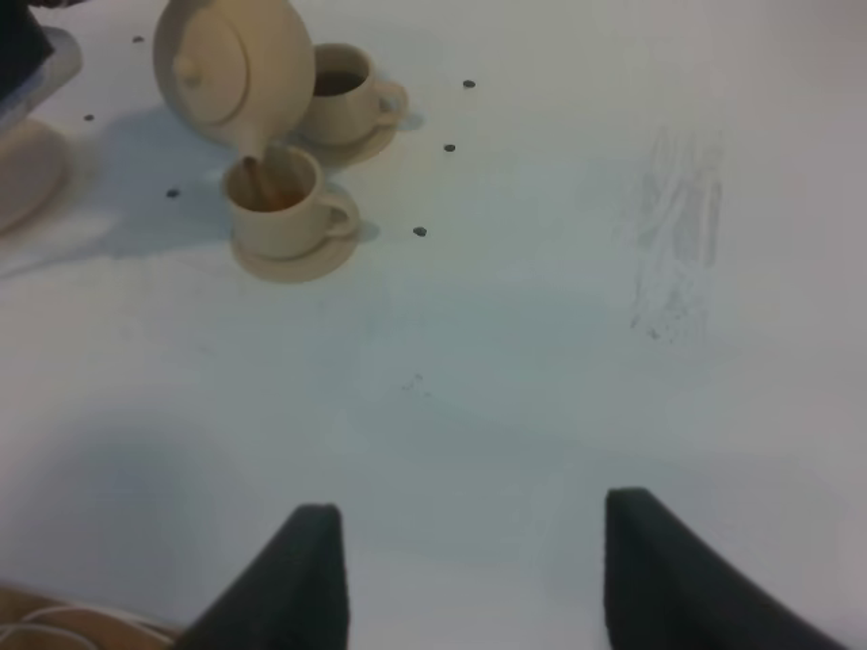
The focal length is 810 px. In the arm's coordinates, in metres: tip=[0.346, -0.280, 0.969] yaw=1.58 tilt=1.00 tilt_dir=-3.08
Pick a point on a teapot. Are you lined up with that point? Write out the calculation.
Teapot: pixel (228, 61)
Going straight down, the gripper lands: below the image
Offset right in the image ≈ -0.110 m
Offset up in the image ≈ 0.288 m
Image right, in the arm's axes = (cos(yaw), sin(yaw)) = (cos(1.58), sin(1.58)) = (-0.009, 1.000)
Image up, in the arm's axes = (-sin(yaw), cos(yaw)) = (-1.000, -0.009)
Move = offset right * image right + offset up * image up = -0.110 * (-0.009, 1.000) + 0.288 * (-1.000, -0.009) = (-0.287, -0.113) m
New position = tip + move = (0.346, -0.280) + (-0.287, -0.113) = (0.059, -0.393) m
Distance to move = sqrt((-0.287)^2 + (-0.113)^2) = 0.308 m
Lined up (within 0.02 m)? 0.308 >= 0.02, so no
